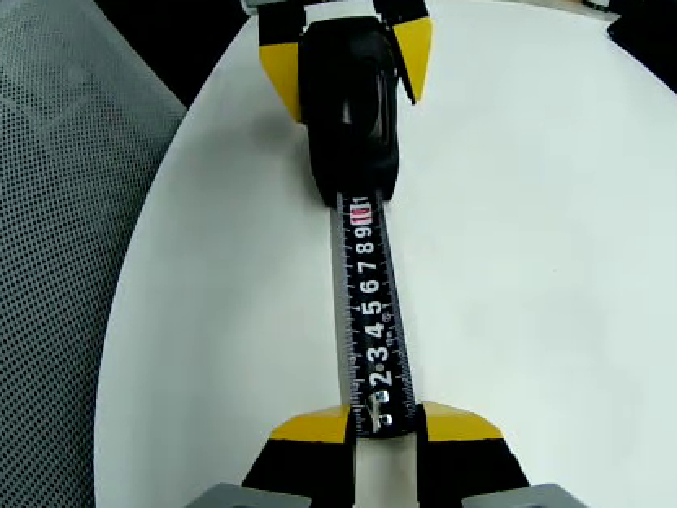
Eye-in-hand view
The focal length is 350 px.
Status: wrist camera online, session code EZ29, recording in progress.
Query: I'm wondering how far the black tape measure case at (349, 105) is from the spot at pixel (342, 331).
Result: 9.9 centimeters
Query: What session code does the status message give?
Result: Session code EZ29
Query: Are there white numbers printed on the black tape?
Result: Yes, the black tape has white numbers printed on it.
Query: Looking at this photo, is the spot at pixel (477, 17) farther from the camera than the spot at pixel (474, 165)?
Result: Yes
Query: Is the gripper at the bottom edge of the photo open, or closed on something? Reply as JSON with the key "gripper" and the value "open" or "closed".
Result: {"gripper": "closed"}
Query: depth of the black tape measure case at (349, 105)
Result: 14.2 centimeters
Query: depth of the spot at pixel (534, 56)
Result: 28.0 centimeters
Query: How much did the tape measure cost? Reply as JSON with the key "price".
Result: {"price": "can't tell from the photo"}
